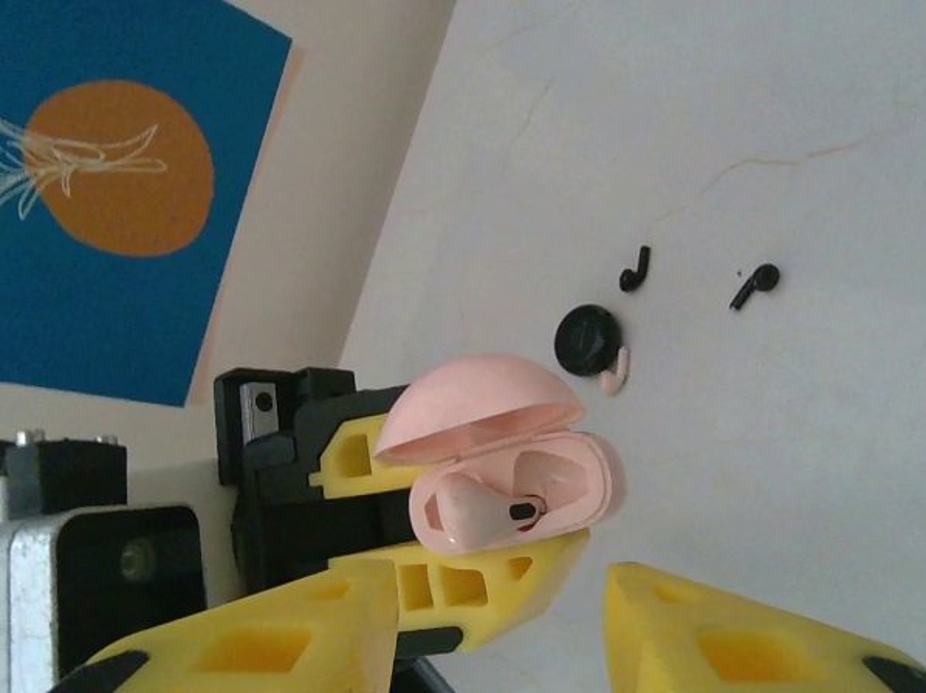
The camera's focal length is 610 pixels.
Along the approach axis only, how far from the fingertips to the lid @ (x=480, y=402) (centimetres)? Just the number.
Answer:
3.3
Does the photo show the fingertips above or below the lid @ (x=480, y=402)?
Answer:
below
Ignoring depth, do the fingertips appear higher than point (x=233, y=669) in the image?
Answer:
yes
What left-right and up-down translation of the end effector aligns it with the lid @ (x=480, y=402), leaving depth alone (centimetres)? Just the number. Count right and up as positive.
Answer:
[-0.4, 1.5]
